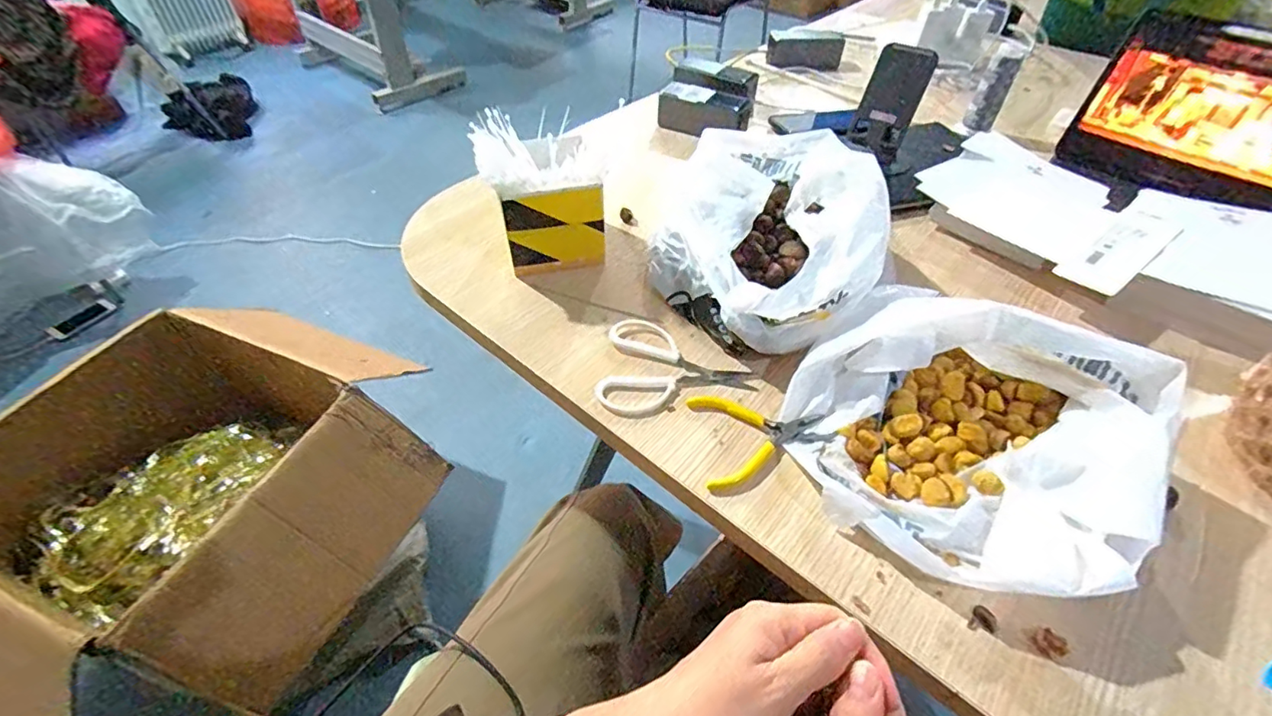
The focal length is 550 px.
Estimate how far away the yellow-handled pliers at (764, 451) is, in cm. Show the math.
Edges: (686, 401), (823, 417)
Physical span across the line of sight ≈ 11.5 cm
Span in pixels = √((823 − 686)² + (417 − 401)²) = 138 px
Distance = focal length × physical span ÷ span in pixels = 550 × 11.5 ÷ 138 = 45.8 cm
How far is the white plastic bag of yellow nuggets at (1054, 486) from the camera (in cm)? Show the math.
Edges: (784, 395), (1167, 489)
Physical span across the line of sight ≈ 29.9 cm
Span in pixels = √((1167 − 784)² + (489 − 395)²) = 394 px
Distance = focal length × physical span ÷ span in pixels = 550 × 29.9 ÷ 394 = 41.7 cm
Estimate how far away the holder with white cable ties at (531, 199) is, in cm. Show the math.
Edges: (539, 123), (537, 272)
Physical span across the line of sight ≈ 15.5 cm
Span in pixels = √((539 − 537)² + (272 − 123)²) = 149 px
Distance = focal length × physical span ÷ span in pixels = 550 × 15.5 ÷ 149 = 57.2 cm
